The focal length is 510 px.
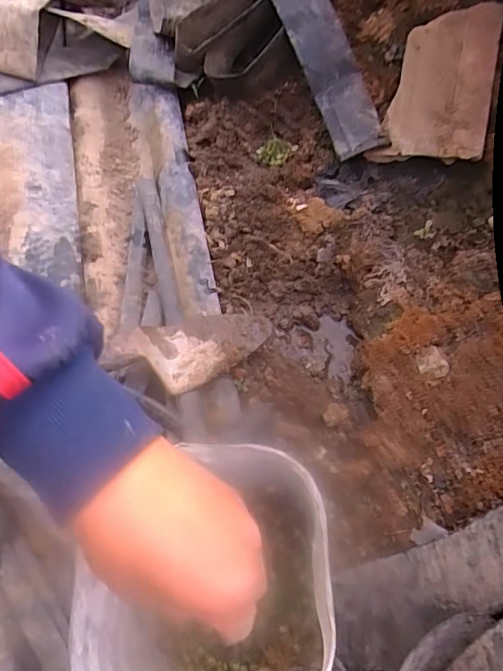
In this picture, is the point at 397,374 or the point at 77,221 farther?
the point at 77,221

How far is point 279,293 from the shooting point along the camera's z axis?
1.924 feet

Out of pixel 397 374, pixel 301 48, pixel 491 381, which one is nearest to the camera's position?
pixel 491 381

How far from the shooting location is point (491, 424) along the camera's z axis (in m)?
0.444

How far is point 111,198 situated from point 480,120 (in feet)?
1.471

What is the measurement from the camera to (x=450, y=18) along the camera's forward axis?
0.574 m

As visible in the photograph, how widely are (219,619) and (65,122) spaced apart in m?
0.667

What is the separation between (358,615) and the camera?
16.30 inches

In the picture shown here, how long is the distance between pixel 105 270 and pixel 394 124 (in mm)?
378

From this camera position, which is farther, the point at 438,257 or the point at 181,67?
the point at 181,67

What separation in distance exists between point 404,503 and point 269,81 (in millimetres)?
538

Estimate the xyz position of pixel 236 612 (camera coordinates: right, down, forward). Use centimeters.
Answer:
(-0.7, 12.3, 22.4)

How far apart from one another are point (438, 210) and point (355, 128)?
0.133 m

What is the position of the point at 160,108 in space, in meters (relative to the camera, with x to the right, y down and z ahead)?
(-0.120, -0.300, 0.680)

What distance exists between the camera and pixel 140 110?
0.717 m

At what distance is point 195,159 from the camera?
0.653 metres

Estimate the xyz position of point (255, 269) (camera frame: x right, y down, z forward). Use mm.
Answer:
(5, -77, 594)

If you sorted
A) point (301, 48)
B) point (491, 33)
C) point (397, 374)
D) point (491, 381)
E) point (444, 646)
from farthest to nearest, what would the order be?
1. point (301, 48)
2. point (491, 33)
3. point (397, 374)
4. point (491, 381)
5. point (444, 646)

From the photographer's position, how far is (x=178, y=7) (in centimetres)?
65.3

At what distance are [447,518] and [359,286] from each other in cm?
25.3

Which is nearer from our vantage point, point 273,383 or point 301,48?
point 273,383

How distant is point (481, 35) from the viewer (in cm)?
55.9

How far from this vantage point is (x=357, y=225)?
22.87 inches
